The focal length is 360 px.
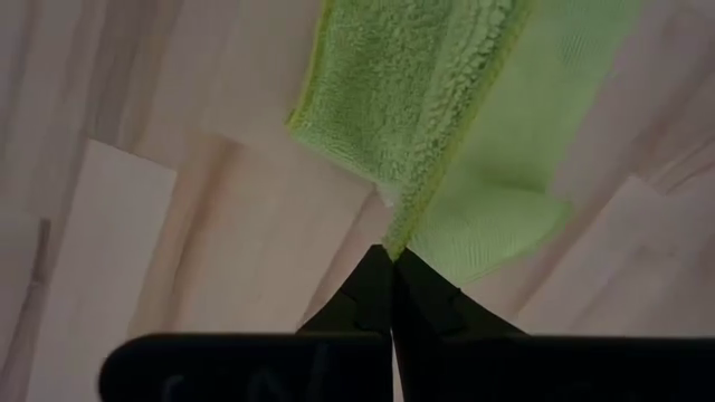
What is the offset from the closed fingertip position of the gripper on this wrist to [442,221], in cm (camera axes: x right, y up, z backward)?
(3.7, 0.9, -9.6)

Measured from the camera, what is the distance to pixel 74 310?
0.690 ft

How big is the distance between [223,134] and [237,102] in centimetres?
1.7

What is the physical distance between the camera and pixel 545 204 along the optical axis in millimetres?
213

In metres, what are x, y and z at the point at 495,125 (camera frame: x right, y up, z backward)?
(0.070, 0.041, -0.186)

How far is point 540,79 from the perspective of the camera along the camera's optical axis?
7.03 inches

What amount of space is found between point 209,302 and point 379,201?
121 mm

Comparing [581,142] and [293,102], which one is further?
[581,142]

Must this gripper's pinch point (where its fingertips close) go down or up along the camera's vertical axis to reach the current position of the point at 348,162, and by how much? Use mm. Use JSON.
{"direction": "up", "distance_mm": 41}

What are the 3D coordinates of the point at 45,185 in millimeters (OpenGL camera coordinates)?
(-153, 9, -174)

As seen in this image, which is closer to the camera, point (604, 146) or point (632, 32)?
point (632, 32)

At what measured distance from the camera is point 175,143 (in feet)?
0.565

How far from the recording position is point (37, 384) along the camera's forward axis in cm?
23.4

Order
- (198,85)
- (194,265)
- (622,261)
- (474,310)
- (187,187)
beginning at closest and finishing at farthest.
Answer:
1. (474,310)
2. (198,85)
3. (187,187)
4. (194,265)
5. (622,261)

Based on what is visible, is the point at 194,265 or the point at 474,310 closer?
the point at 474,310

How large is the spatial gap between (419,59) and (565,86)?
0.265 feet

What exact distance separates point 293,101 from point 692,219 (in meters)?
0.270

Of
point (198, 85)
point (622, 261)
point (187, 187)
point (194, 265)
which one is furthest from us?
point (622, 261)

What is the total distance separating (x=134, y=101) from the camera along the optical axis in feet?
0.529

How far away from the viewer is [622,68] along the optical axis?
18.2cm

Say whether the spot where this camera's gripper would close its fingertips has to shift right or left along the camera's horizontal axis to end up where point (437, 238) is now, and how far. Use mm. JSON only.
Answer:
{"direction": "right", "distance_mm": 34}

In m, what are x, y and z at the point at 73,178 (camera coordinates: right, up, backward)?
(-0.140, 0.013, -0.174)

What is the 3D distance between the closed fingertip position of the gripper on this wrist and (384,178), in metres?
0.086

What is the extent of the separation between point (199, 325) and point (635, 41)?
0.289 meters

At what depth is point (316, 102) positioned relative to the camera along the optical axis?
0.171 m

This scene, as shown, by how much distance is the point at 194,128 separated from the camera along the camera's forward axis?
0.559 feet

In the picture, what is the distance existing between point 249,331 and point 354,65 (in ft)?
0.578
